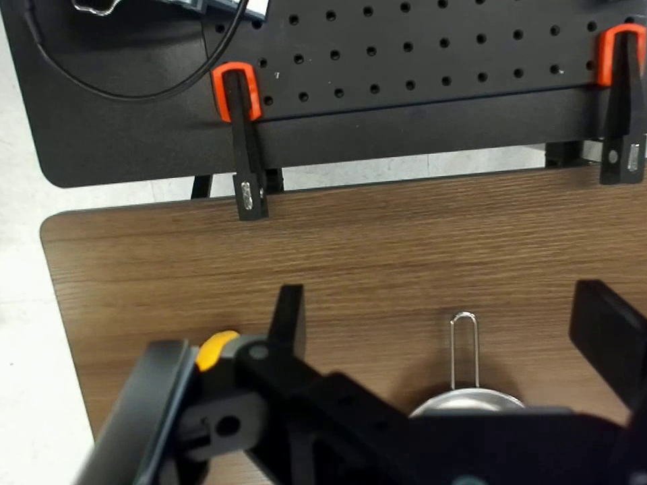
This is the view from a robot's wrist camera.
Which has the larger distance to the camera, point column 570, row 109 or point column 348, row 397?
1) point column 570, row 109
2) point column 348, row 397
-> 1) point column 570, row 109
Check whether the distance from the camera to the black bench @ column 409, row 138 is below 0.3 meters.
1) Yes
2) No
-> 2) No
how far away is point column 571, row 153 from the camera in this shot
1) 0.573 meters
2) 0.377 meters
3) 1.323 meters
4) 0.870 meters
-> 2) 0.377 meters
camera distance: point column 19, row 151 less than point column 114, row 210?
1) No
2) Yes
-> 1) No
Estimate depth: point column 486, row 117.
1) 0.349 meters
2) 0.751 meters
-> 1) 0.349 meters
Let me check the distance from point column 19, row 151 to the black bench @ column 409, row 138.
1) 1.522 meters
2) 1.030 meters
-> 2) 1.030 meters
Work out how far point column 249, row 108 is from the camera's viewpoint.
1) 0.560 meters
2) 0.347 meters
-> 2) 0.347 meters
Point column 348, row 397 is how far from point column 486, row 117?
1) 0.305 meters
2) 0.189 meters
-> 1) 0.305 meters
